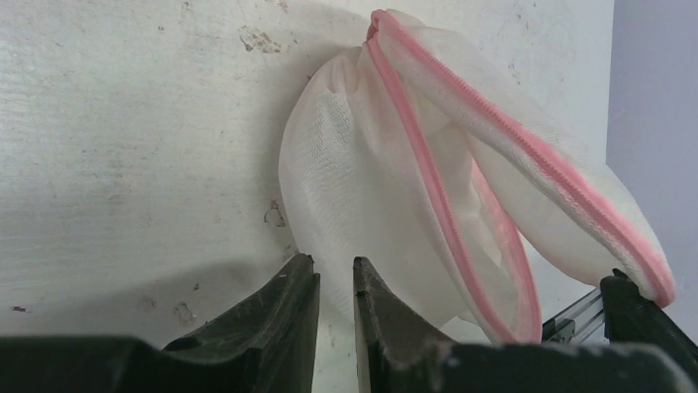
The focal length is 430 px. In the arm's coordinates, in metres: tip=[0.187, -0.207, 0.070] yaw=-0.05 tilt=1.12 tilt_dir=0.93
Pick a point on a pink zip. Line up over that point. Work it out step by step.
Pink zip: pixel (555, 167)
Going straight down, the gripper lands at: (234, 248)
Gap right in the image ≈ 0.040 m
Gap up in the image ≈ 0.033 m
Image right, in the arm's axes = (cos(yaw), sin(yaw)) = (cos(-0.05), sin(-0.05)) = (0.999, -0.050)
Image up, in the arm's axes = (-sin(yaw), cos(yaw)) = (0.050, 0.999)
Move = gap right * image right + gap up * image up = 0.040 * (0.999, -0.050) + 0.033 * (0.050, 0.999) = (0.042, 0.031) m
Target = tip + move = (0.187, -0.207) + (0.042, 0.031) = (0.229, -0.176) m
Length of the move = sqrt(0.042^2 + 0.031^2) = 0.052 m
Lined up already (within 0.02 m)? 0.052 >= 0.02, so no
